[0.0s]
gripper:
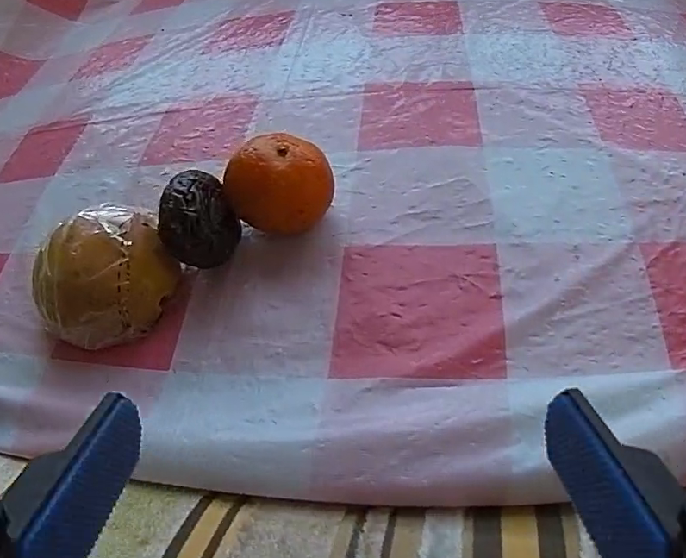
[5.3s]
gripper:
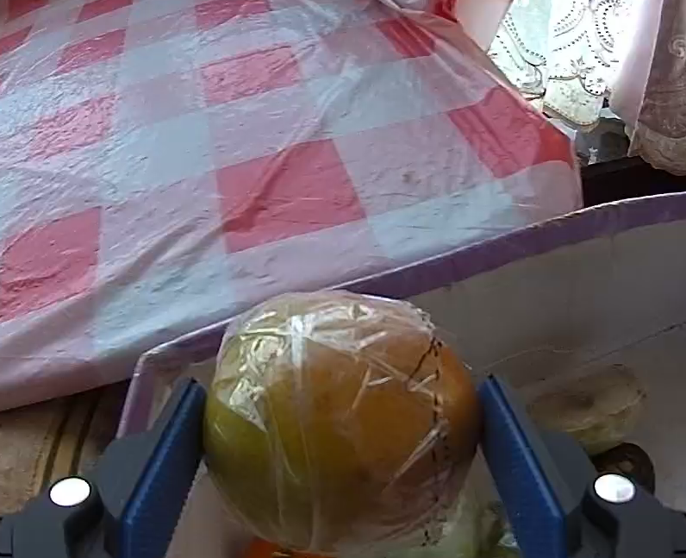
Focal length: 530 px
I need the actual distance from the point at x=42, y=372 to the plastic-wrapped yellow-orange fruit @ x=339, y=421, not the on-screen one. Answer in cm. 13.9
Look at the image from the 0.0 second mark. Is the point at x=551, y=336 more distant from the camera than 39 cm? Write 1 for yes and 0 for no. 0
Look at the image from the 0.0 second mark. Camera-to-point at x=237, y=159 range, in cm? 18.8
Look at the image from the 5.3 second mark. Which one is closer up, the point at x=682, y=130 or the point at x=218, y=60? point at x=218, y=60
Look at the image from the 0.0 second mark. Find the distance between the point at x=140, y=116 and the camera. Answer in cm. 28.5
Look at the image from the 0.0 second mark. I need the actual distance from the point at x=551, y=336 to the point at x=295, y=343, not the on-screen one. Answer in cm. 8.6
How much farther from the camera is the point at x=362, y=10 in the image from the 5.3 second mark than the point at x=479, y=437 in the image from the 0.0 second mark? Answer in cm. 18.2
